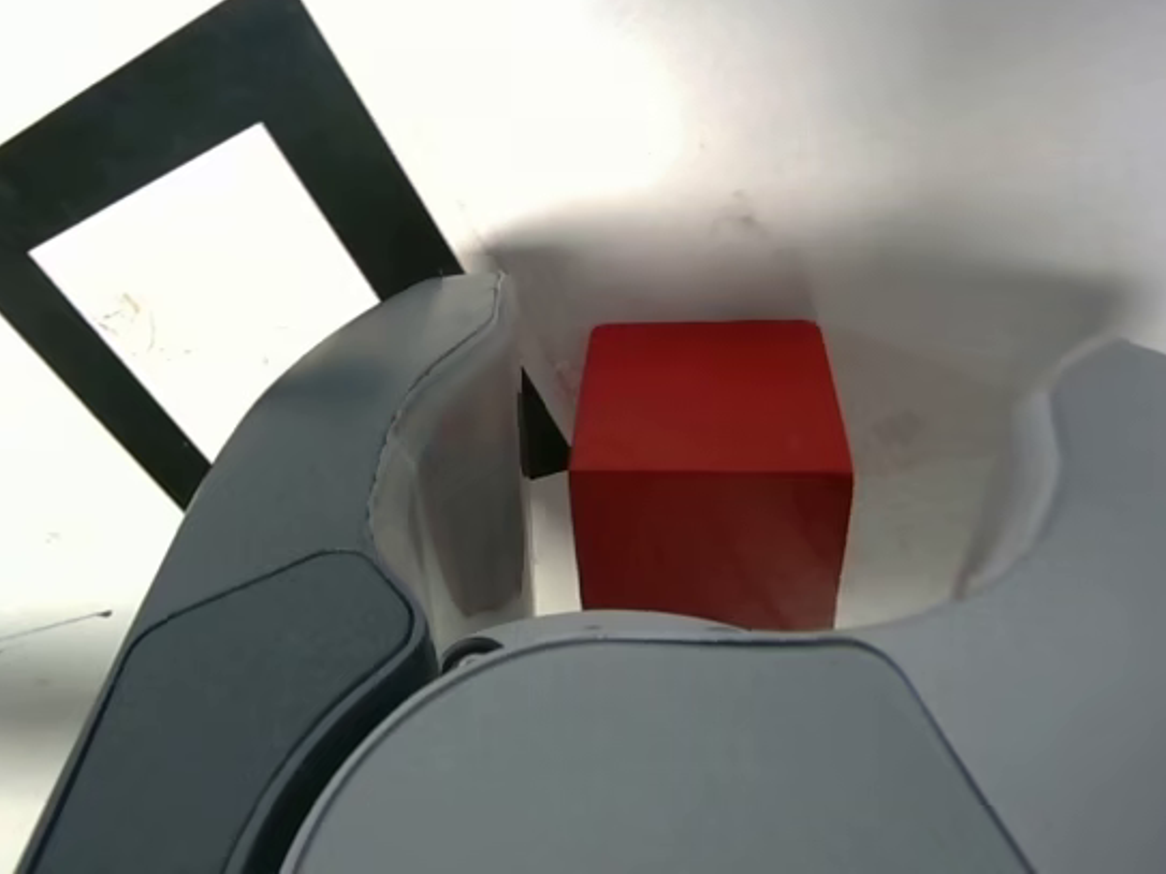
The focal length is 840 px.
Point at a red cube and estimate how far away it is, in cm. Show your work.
Location: (709, 471)
Opposite edges: (570, 475), (851, 475)
Size in pixels = 851 − 570 = 281 px
Real size ≈ 3.9 cm
Depth = focal length × real size / size in pixels = 840 × 3.9 / 281 = 11.7 cm
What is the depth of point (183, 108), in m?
0.142
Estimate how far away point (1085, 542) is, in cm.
6.8
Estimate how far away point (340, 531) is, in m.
0.080
